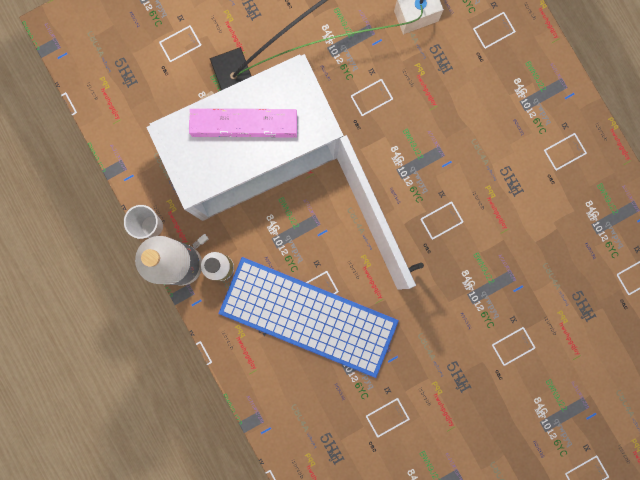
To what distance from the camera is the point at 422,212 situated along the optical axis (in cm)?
165.3

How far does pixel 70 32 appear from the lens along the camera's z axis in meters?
1.681

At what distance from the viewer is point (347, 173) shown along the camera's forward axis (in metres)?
1.587

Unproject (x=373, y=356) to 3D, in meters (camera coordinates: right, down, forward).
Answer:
(0.112, 0.244, 1.614)

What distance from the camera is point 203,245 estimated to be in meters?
1.648

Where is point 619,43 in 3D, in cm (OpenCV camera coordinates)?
(89.8, -58.9, 231.4)

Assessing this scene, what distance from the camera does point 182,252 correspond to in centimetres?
141.9

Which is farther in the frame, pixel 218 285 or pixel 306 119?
pixel 218 285

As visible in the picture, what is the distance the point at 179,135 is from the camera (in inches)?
56.69

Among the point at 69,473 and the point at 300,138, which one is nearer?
the point at 300,138

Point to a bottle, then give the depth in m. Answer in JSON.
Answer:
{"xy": [217, 266], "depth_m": 1.504}

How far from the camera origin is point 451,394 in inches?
64.00

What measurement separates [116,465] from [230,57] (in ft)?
4.131

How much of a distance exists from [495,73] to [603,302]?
0.543 meters

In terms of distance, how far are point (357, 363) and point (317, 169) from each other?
421mm

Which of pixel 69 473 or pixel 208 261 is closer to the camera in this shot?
pixel 208 261

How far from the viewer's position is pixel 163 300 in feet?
7.412

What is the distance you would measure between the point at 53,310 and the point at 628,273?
5.144 ft
